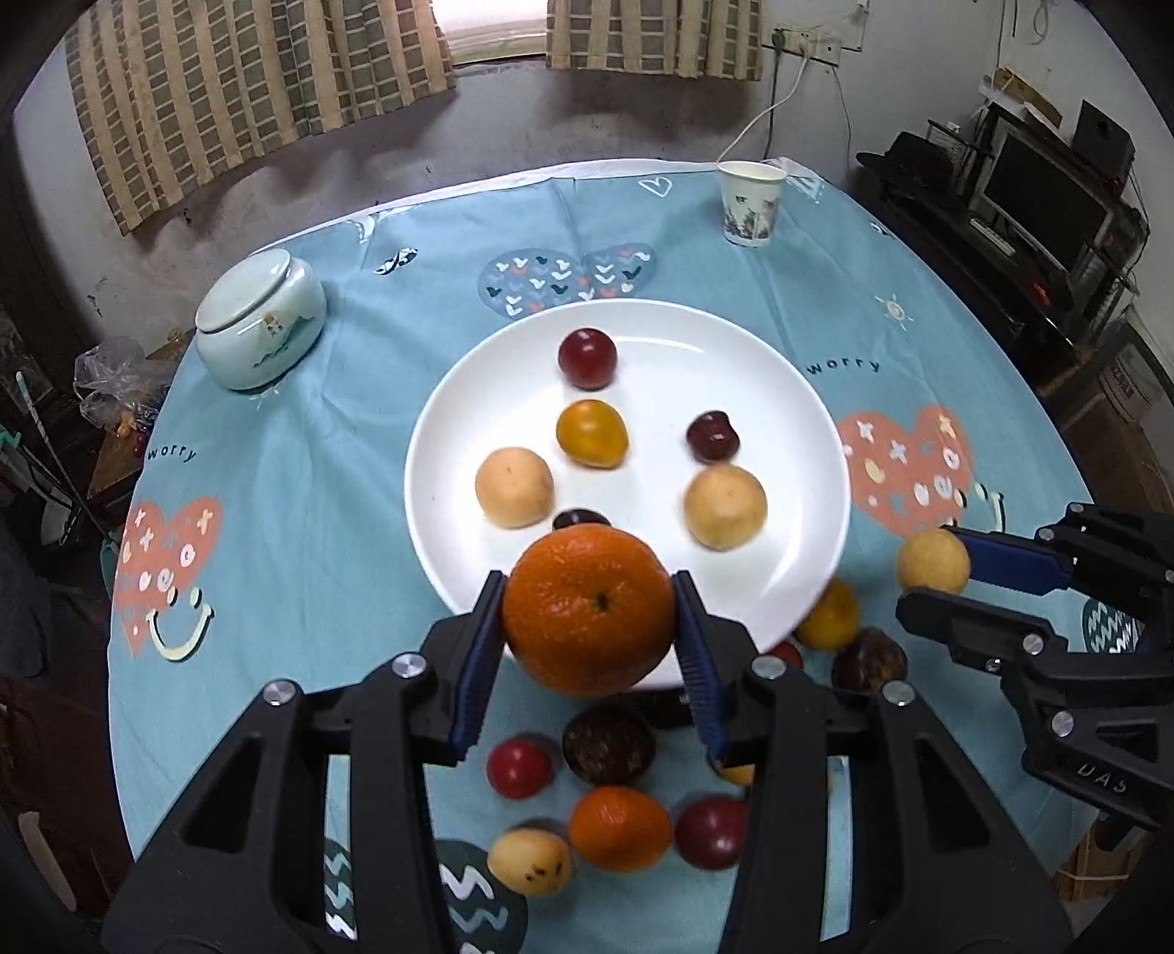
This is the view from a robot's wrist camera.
Is the orange's width under 0.03 m?

No.

Which is closer to where the photo was taken from, the orange or the white plate? Reply in plain English.

The orange, it seems.

Distance, the white plate at (x=808, y=412) to the orange at (x=590, y=610) (metres)? Reply in plain English.

It's about 0.23 m.

